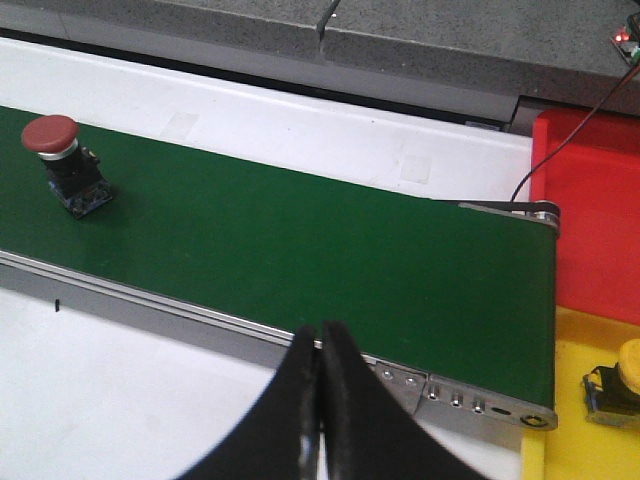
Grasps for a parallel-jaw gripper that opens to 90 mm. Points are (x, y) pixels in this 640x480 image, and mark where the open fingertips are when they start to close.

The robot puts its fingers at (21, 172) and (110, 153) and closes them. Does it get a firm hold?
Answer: Yes

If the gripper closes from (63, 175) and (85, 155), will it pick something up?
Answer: No

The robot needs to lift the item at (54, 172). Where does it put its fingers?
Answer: [[24, 177], [104, 145]]

